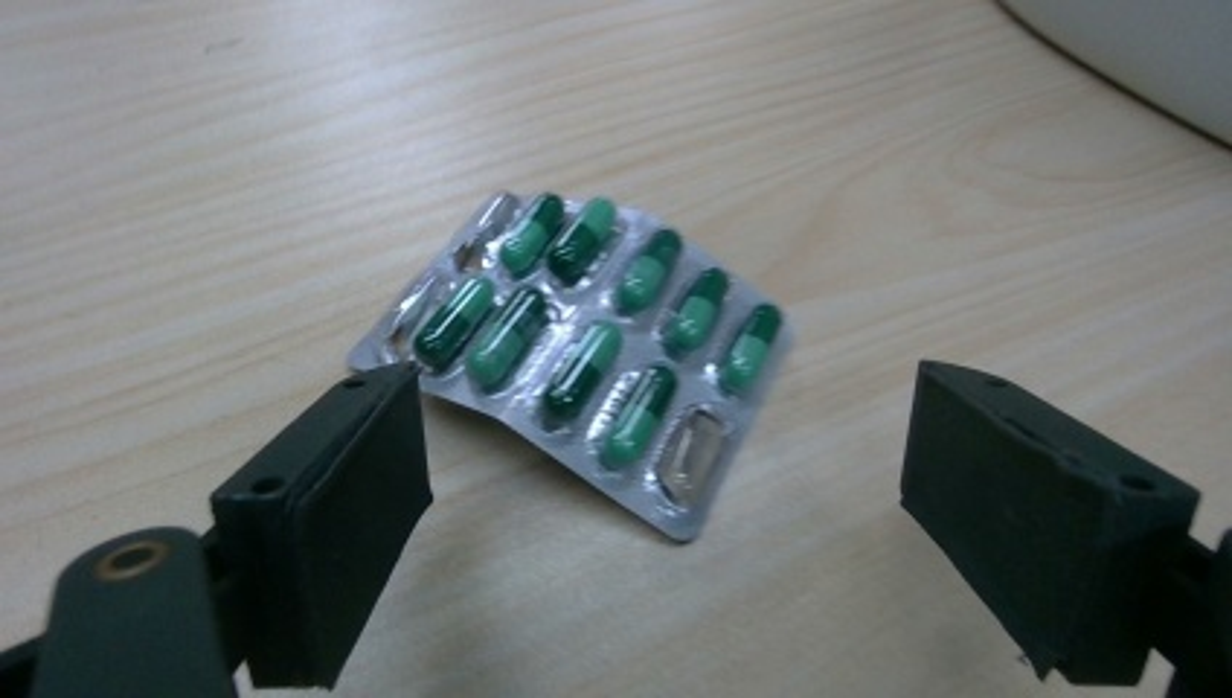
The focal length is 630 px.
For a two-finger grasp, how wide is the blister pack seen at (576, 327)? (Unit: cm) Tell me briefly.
The blister pack seen at (576, 327) measures 7.6 centimetres across.
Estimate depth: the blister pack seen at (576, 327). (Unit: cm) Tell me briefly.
The distance from the camera to the blister pack seen at (576, 327) is 12.0 centimetres.
